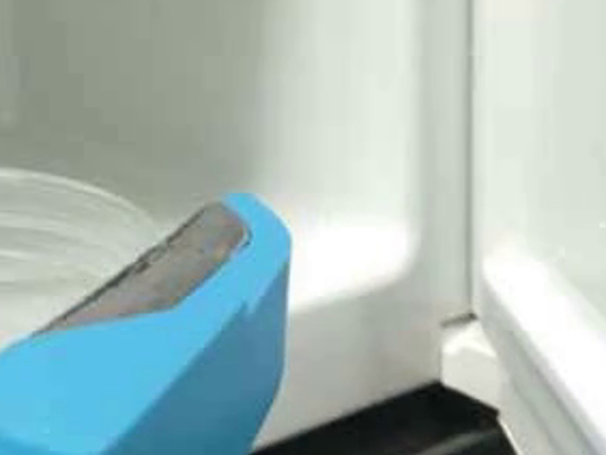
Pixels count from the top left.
Prompt: Which object lies further away from the lens, the spot at pixel (164, 31) or the spot at pixel (69, 71)?
Response: Looks like the spot at pixel (69, 71).

Prompt: Which lies at a shorter distance from the camera: the spot at pixel (69, 22) or the spot at pixel (282, 428)?
Response: The spot at pixel (282, 428) is nearer.

Prompt: At what distance from the camera does the spot at pixel (179, 11) appear?
Response: Roughly 0.323 meters.

